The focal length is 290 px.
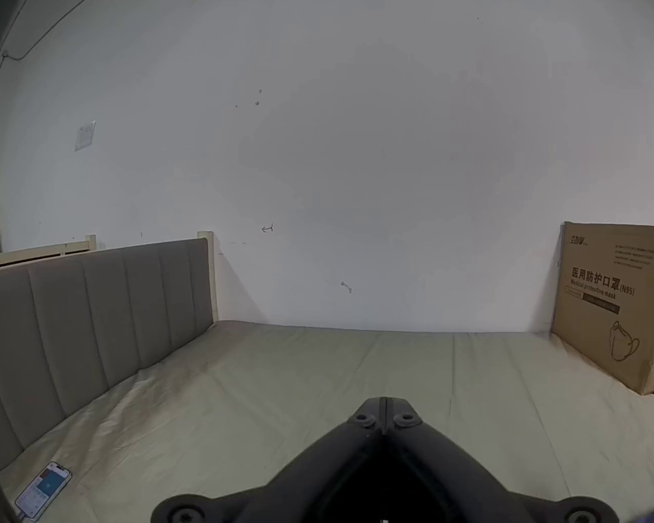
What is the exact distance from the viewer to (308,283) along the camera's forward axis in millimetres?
1177

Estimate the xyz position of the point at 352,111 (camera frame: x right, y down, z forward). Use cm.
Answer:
(7.9, -60.1, 106.3)

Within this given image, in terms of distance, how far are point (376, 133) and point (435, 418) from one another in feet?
3.280

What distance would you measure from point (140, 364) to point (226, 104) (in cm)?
108.5

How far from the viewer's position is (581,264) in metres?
0.803

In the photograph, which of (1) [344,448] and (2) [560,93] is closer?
(1) [344,448]

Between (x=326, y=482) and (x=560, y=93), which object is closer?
(x=326, y=482)

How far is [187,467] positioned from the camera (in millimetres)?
399

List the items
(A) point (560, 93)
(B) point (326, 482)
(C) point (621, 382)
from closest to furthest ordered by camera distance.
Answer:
(B) point (326, 482), (C) point (621, 382), (A) point (560, 93)

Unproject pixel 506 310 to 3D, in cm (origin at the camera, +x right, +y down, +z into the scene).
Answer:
(74.8, 20.5, 103.9)

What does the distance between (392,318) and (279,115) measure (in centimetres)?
96.6

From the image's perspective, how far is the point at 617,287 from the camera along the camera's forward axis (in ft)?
1.945

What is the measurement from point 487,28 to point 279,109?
1.008m

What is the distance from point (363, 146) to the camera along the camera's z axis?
1073 millimetres

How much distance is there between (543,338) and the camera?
91.8 cm

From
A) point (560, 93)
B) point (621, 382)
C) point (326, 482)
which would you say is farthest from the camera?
point (560, 93)

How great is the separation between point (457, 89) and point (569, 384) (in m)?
1.161

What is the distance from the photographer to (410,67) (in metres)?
0.993

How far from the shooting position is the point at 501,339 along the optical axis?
93.9 centimetres

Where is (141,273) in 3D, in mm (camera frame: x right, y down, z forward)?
(-574, 28, 784)

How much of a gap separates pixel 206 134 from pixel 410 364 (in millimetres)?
1260

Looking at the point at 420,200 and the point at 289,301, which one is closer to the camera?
the point at 420,200

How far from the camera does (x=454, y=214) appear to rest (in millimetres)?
1039
